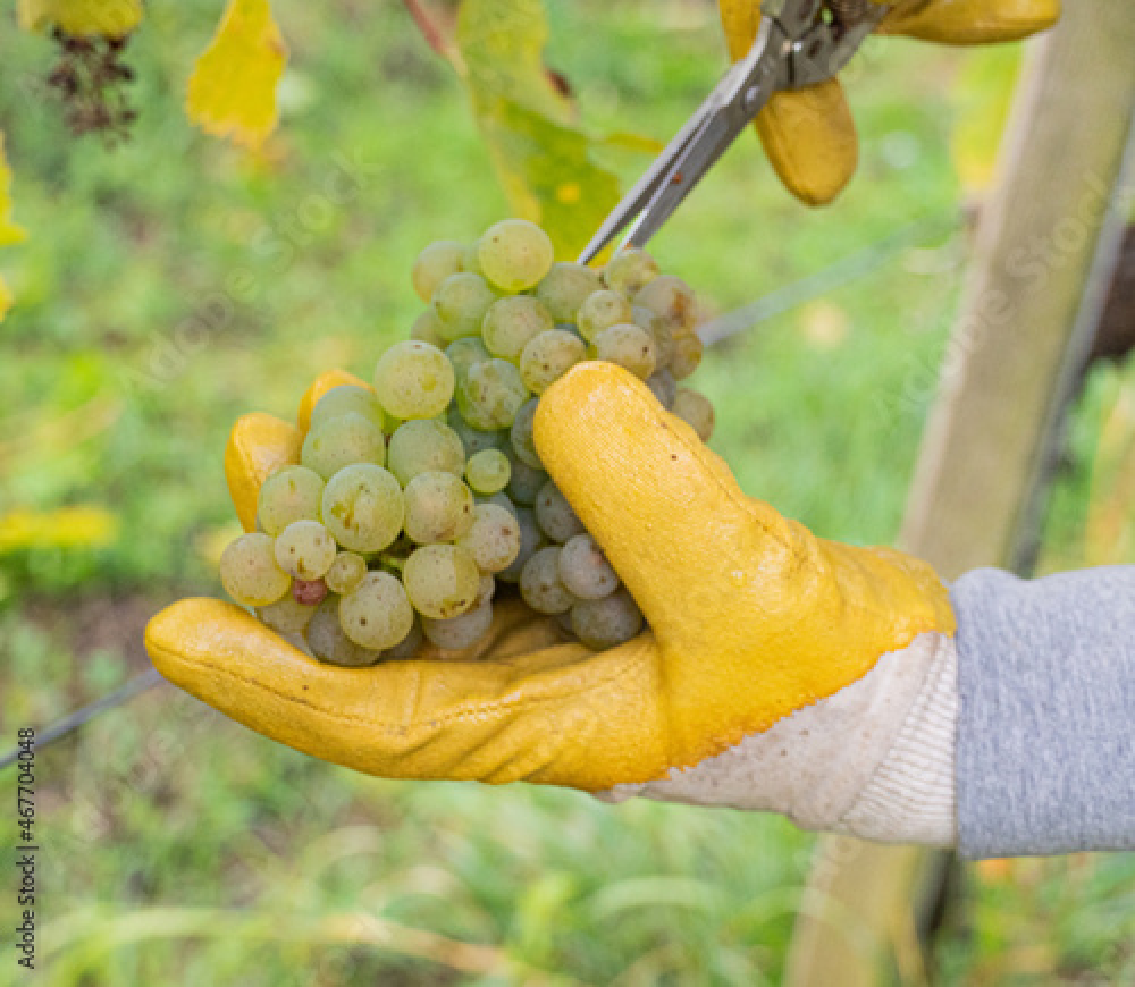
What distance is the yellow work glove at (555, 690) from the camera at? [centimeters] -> That's 43.2 cm.
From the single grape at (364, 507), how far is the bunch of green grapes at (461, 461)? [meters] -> Looks like 0.032 m.
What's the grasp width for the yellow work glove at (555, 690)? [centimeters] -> roughly 10.3 cm
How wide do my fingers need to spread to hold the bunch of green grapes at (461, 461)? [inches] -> 3.7 in or so.
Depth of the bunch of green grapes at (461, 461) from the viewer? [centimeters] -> Approximately 41.8 cm.
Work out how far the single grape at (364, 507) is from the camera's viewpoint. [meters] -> I'd say 0.397 m.
